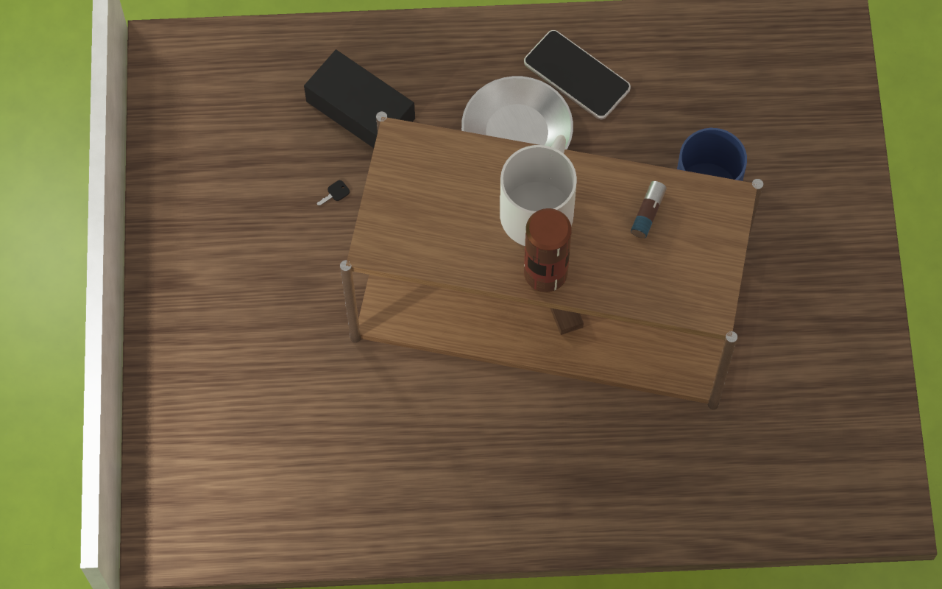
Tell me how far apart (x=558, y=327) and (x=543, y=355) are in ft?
0.140

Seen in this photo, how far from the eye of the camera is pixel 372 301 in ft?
9.916

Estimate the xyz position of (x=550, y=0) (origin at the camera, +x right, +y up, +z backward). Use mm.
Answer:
(139, 516, -4058)

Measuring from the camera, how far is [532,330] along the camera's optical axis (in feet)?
9.862

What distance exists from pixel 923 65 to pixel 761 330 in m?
1.154

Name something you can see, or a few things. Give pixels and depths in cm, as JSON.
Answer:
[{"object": "box", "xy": [355, 97], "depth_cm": 309.8}, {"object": "mug", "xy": [536, 185], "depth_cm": 283.3}]

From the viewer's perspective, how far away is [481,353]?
2994mm

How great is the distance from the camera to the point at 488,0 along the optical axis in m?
4.058

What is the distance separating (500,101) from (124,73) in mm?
523

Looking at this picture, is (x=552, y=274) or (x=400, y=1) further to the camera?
(x=400, y=1)

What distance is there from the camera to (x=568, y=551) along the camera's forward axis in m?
2.907

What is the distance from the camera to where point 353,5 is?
4056mm

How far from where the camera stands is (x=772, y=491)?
115.59 inches

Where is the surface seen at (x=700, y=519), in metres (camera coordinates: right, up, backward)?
(0.291, -0.284, -2.922)

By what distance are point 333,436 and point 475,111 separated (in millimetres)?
494

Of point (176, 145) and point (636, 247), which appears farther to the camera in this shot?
point (176, 145)

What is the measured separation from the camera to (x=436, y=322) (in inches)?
118.53
